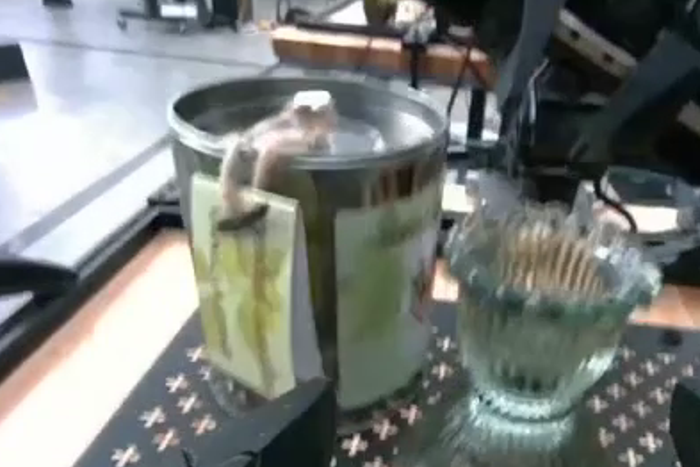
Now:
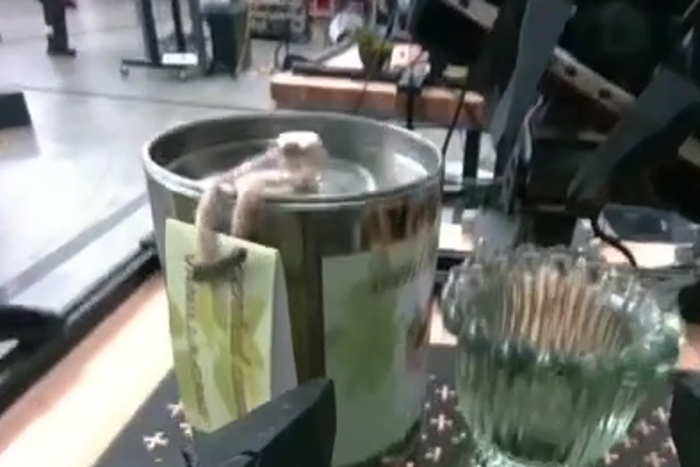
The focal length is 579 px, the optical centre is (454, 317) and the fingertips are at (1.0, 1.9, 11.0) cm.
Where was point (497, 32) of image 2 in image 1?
out of view
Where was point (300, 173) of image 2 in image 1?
[313, 134]
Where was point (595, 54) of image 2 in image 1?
[601, 16]
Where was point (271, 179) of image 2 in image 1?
[287, 138]
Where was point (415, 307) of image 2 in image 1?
[420, 260]
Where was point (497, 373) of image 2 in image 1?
[493, 315]
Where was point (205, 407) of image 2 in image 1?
[229, 347]
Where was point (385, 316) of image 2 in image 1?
[392, 268]
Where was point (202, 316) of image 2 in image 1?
[226, 264]
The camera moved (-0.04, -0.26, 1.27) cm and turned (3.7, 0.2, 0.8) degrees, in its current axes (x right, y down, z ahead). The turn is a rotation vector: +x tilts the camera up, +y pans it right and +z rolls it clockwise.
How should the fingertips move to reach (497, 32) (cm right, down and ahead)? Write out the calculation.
In image 1: out of view, so can't triangulate
Estimated depth ≈ 27.2 cm
Right of the camera = (x - centre x) · depth / focal length = (497 - 454) · 27.2 / 579 = 2.0 cm
Down from the camera = (y - centre y) · depth / focal length = (32 - 317) · 27.2 / 579 = -13.4 cm
From the fingertips = (right, down, depth) - fingertips = (2.0, -13.4, 27.2) - (1.0, 1.9, 11.0) = (1.0, -15.3, 16.2) cm
Between the fingers? no
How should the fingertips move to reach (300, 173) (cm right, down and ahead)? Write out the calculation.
In image 1: (313, 134)
Lens distortion: small
Without the rotation = (313, 134) rotated by (-3.7, -0.2, -0.8) degrees = (311, 176)
Parallax in x = 311 - 300 = 11 px
Pixels from centre = 311 - 454 = -143 px
Depth = (focal length · move right - pixels from centre · move ahead) / parallax = (579 · (-0.04) - (-143) · 1.27) / 11 = (-23.16 - (-181.61)) / 11 = 158.45 / 11 = 14.4 cm
Right of the camera = (x - centre x) · depth / focal length = (300 - 454) · 14.4 / 579 = -3.8 cm
Down from the camera = (y - centre y) · depth / focal length = (173 - 317) · 14.4 / 579 = -3.6 cm
From the fingertips = (right, down, depth) - fingertips = (-3.8, -3.6, 14.4) - (1.0, 1.9, 11.0) = (-4.8, -5.5, 3.4) cm
Between the fingers? no
